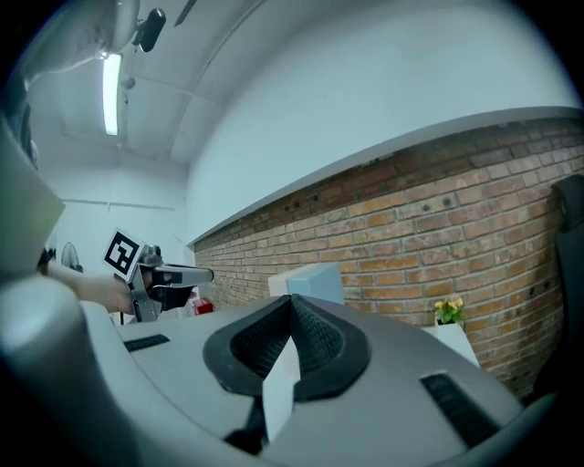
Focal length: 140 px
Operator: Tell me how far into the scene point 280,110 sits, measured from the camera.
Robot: Maybe 0.67 metres.
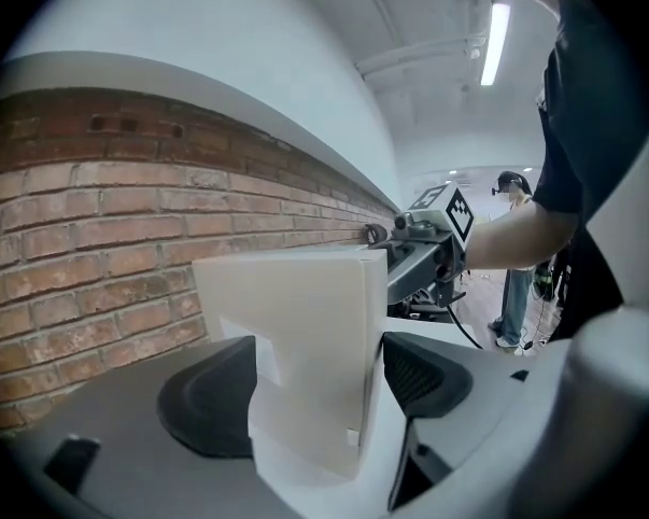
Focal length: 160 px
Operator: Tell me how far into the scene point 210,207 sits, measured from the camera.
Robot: Maybe 0.33 metres.
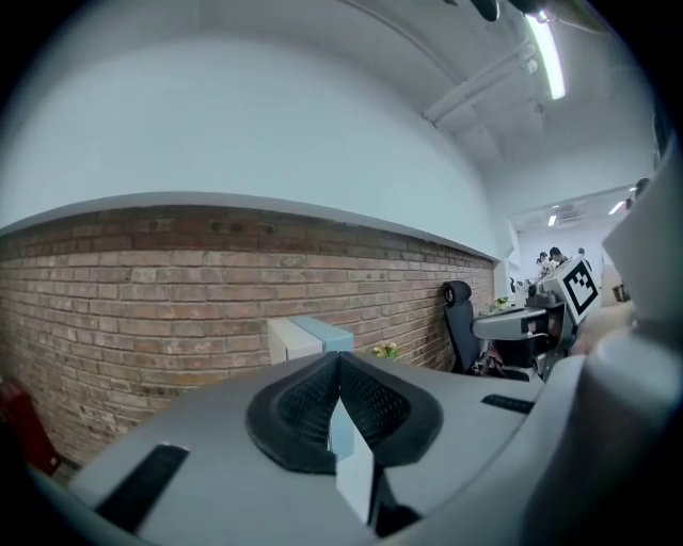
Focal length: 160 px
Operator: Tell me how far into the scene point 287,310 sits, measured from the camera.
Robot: Maybe 0.56 metres.
